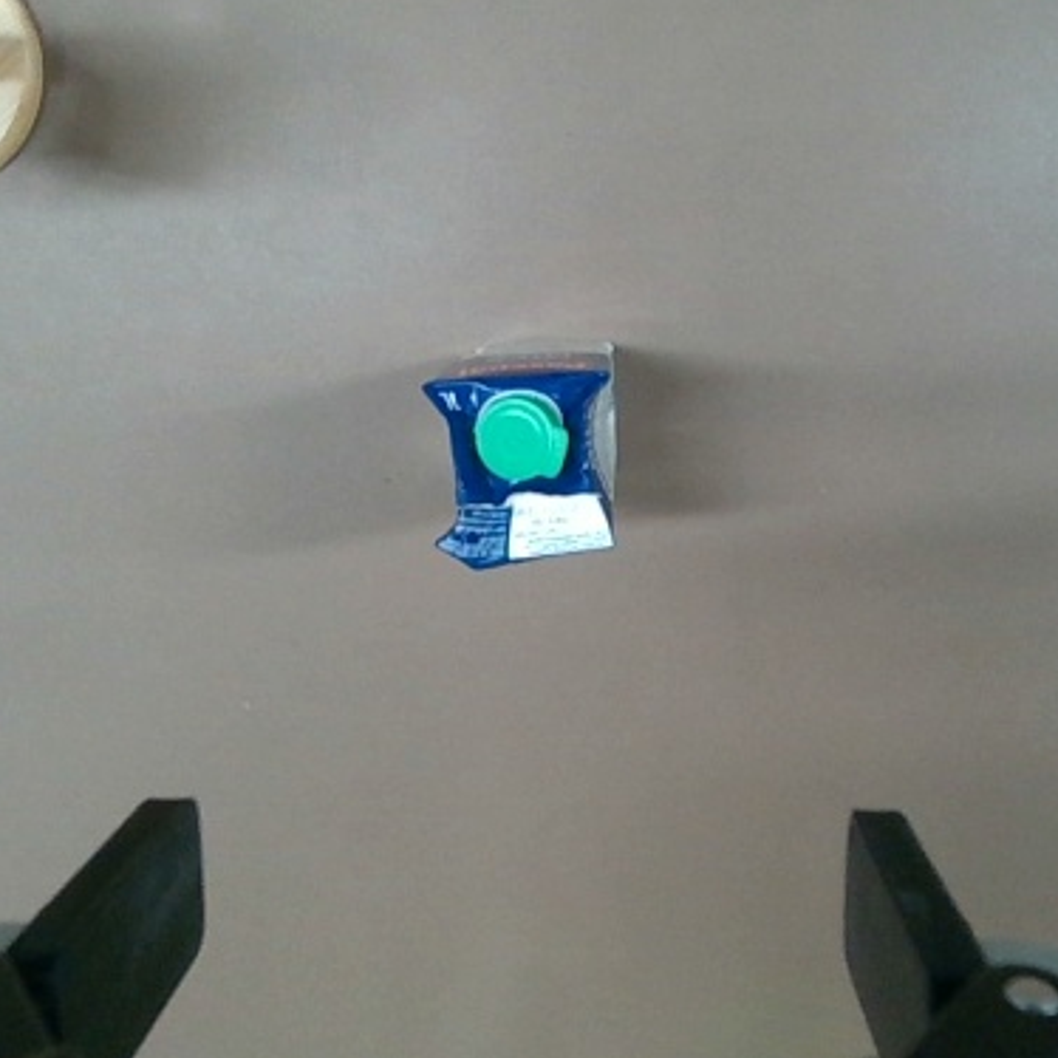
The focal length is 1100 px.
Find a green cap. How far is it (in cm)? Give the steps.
Position in the image: (519, 431)
Endpoints: (473, 437), (567, 437)
Size in pixels = 567 - 473 = 94 px
Physical size ≈ 3.4 cm
Distance = focal length · physical size / size in pixels = 1100 · 3.4 / 94 = 39.8 cm
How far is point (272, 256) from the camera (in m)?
0.589
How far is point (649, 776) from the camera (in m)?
0.634
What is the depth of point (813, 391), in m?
0.601
